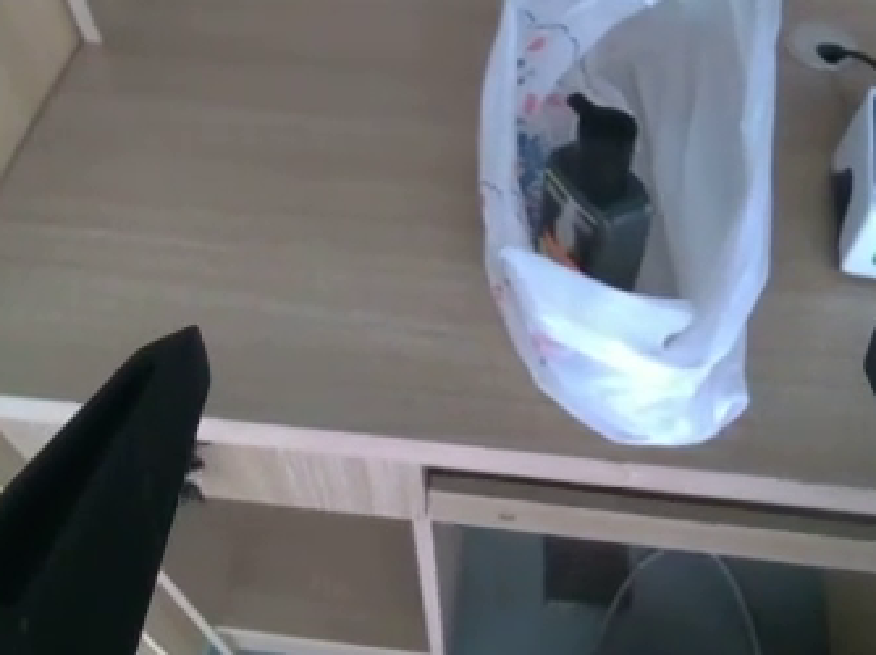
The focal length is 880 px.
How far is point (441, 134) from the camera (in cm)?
64.2
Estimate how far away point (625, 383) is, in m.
0.44
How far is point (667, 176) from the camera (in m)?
0.58
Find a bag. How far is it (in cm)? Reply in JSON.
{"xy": [643, 17], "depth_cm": 62.0}
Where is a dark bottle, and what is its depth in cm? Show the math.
Position in the image: (596, 205)
Edges: (546, 178), (648, 203)
Apparent span = sqrt((648 - 546)^2 + (203 - 178)^2) = 105 px
Actual span ≈ 5.7 cm
Depth = focal length * actual span / apparent span = 880 * 5.7 / 105 = 47.8 cm
